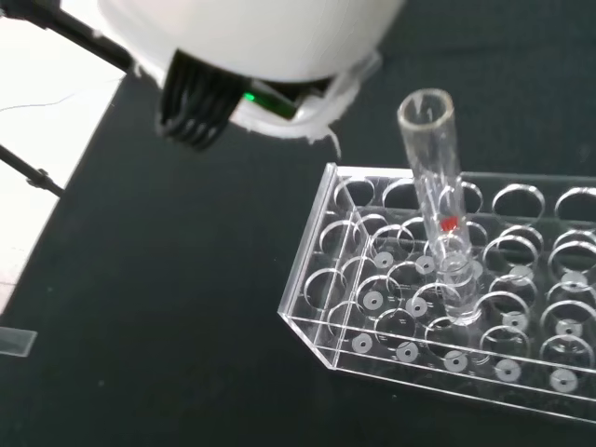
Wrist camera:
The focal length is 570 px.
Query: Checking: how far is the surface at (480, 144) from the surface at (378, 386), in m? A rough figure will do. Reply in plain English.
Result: The surface at (480, 144) and the surface at (378, 386) are 0.15m apart.
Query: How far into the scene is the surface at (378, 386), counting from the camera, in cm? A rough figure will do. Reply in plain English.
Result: The surface at (378, 386) sits 29cm from the camera.
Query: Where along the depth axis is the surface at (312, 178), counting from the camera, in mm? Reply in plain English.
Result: The surface at (312, 178) is at a depth of 367mm.
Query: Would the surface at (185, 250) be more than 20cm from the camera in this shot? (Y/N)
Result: Y.
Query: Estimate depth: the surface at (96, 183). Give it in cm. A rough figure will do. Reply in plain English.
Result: The surface at (96, 183) sits 43cm from the camera.
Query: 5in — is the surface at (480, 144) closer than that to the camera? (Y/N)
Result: N.
